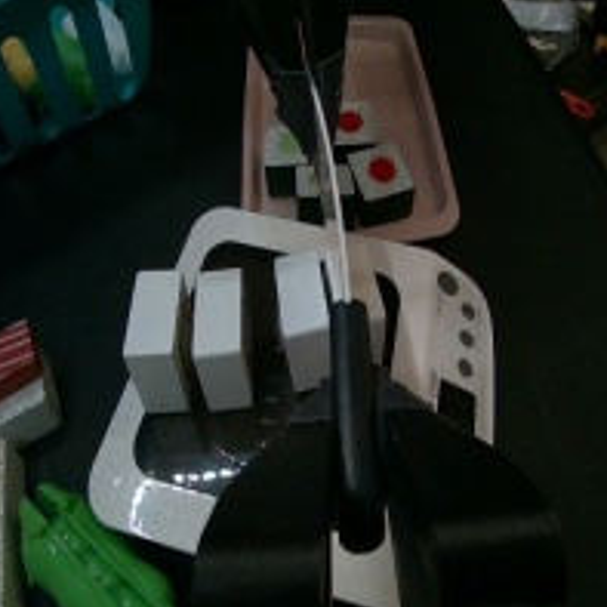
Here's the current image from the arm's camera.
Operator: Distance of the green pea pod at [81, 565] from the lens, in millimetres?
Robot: That's 189 mm.
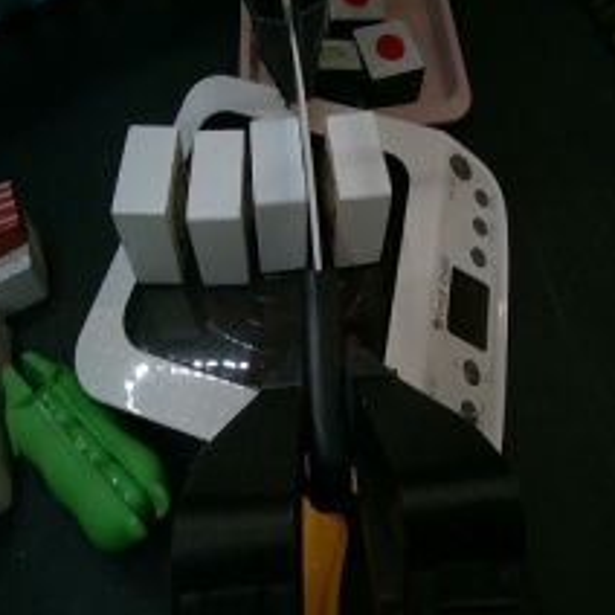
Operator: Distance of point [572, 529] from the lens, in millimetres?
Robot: That's 182 mm.
